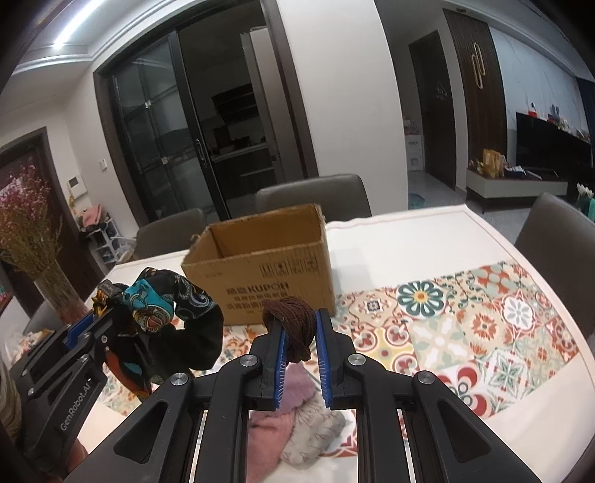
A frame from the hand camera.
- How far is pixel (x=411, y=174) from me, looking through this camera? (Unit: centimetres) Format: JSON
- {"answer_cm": 306.4}
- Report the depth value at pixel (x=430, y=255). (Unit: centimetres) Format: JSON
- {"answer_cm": 45.3}
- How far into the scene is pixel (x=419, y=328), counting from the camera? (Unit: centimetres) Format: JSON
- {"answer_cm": 31.7}
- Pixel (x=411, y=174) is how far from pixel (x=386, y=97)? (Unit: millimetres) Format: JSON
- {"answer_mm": 2339}
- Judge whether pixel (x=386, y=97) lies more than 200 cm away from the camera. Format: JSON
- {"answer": false}
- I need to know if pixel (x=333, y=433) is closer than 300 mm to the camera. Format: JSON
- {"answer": true}
